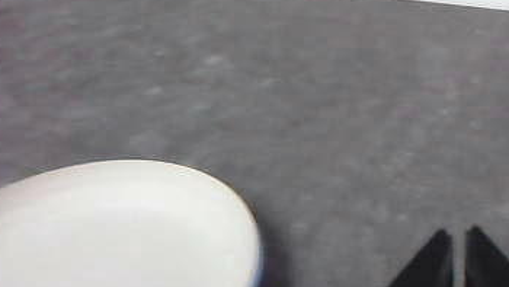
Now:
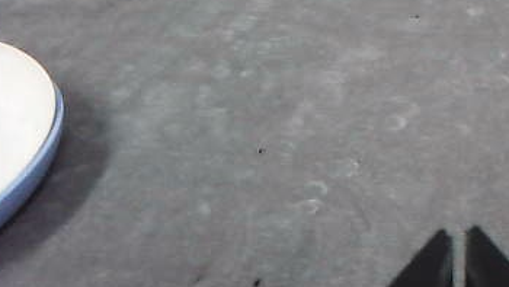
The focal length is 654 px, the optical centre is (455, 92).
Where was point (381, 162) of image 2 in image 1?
out of view
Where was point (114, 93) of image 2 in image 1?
[295, 225]
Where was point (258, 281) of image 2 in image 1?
out of view
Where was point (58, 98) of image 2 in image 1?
[259, 242]
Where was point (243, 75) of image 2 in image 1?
[399, 219]
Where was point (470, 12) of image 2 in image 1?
out of view
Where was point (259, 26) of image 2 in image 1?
[414, 165]
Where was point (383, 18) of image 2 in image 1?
out of view
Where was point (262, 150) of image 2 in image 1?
out of view
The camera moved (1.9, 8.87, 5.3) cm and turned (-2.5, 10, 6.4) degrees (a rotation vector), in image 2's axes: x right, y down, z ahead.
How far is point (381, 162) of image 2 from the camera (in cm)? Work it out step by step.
Match in image 1: out of view, so can't triangulate
Estimated depth ~ 32.7 cm
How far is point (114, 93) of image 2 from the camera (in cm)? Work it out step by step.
Match in image 1: (295, 225)
Lens distortion: small
Without the rotation = (295, 225) rotated by (2.5, -10, -6.4) degrees = (185, 227)
Shift in y = 227 - 93 = 134 px
Pixels from centre = 227 - 92 = 135 px
Depth = (focal length * move down - pixels from centre * move ahead) / shift = (654 * 8.87 - 135 * 5.3) / 134 = (5800.98 - 715.5) / 134 = 5085.48 / 134 = 38.0 cm
